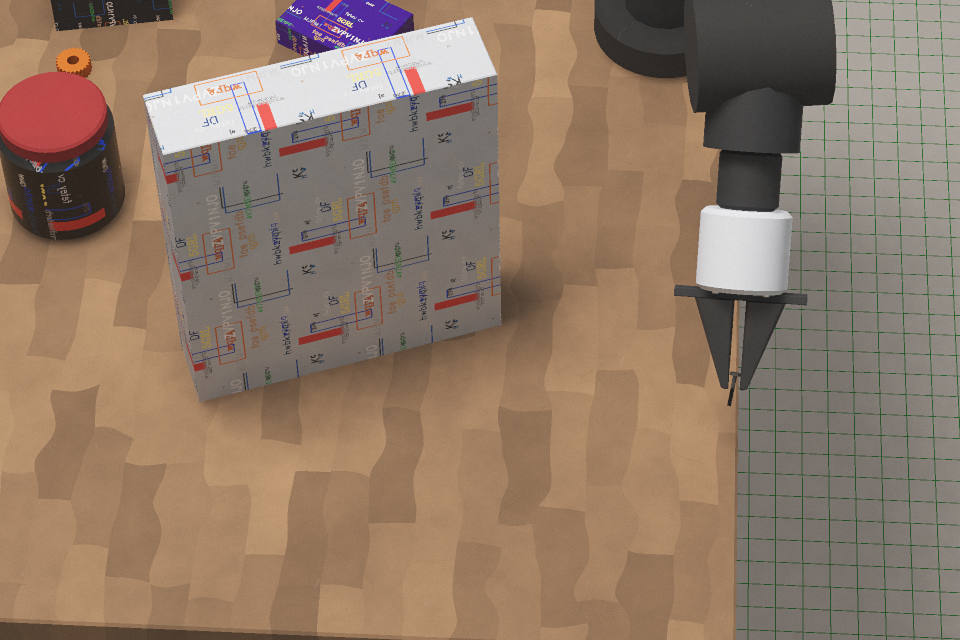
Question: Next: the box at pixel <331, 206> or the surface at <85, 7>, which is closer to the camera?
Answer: box at pixel <331, 206>

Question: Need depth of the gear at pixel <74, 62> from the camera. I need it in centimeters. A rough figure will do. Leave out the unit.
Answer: 237

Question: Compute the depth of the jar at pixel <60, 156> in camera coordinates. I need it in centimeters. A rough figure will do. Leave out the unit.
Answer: 219

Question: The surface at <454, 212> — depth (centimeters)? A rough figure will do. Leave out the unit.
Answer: 209

